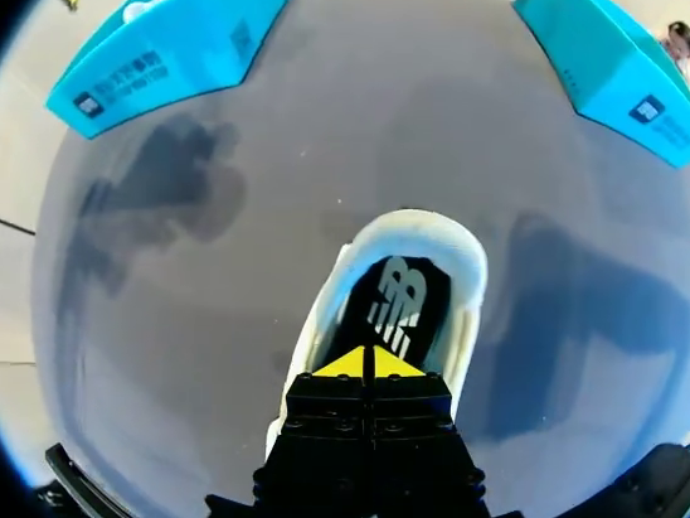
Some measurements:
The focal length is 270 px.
I need to know which is nearer the camera, the spot at <296, 395> or the spot at <345, 62>. Answer in a sentence.
Answer:
Of the spot at <296, 395> and the spot at <345, 62>, the one in front from the camera's view is the spot at <296, 395>.
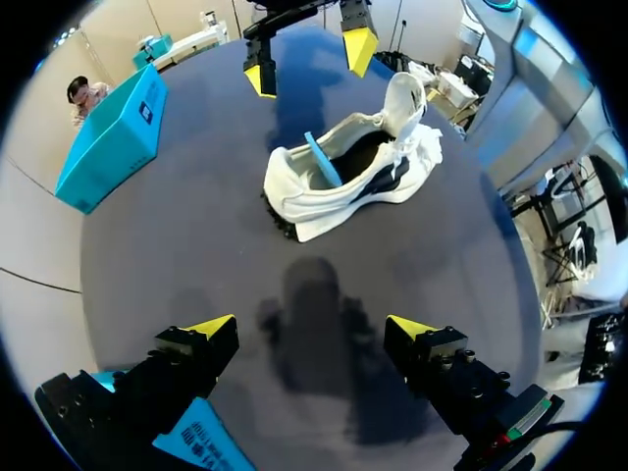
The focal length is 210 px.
I need to know which is nearer the camera, the spot at <288, 238> or the blue-edged insole at <323, 162>. Answer in a sentence.
Answer:
Of the spot at <288, 238> and the blue-edged insole at <323, 162>, the one in front from the camera's view is the blue-edged insole at <323, 162>.
